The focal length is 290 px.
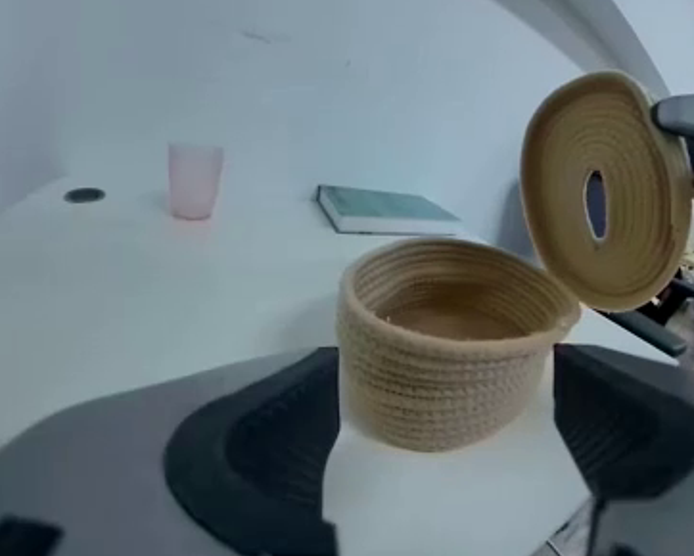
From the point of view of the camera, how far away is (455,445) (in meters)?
0.175

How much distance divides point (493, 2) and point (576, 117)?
0.594 metres

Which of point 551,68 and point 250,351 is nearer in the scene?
point 250,351

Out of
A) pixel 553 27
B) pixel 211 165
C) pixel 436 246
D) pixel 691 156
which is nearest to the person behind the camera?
pixel 691 156

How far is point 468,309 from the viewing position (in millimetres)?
288

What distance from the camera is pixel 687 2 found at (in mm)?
294

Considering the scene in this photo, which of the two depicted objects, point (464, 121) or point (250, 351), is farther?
point (464, 121)

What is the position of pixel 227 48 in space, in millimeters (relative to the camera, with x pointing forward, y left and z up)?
(411, 237, 367)

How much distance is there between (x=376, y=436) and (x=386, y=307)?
0.106 metres

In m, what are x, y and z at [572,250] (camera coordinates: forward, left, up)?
(0.224, -0.214, 0.017)

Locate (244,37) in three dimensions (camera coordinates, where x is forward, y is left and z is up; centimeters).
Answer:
(40.5, 21.0, 39.0)

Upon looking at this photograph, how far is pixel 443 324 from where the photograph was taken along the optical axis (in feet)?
0.911

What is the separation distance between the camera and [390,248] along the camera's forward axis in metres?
0.234

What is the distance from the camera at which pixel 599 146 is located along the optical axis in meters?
0.158

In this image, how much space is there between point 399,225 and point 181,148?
0.355m

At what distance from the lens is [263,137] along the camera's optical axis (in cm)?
51.2

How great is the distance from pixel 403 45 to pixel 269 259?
49.3cm

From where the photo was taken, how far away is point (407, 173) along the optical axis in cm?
62.7

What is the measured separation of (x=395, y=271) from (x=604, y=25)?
108.0 centimetres

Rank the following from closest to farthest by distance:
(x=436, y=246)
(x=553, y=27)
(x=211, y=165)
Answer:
(x=436, y=246)
(x=211, y=165)
(x=553, y=27)

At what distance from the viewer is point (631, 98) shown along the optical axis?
11.4 centimetres

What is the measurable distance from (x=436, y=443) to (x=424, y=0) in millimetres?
718
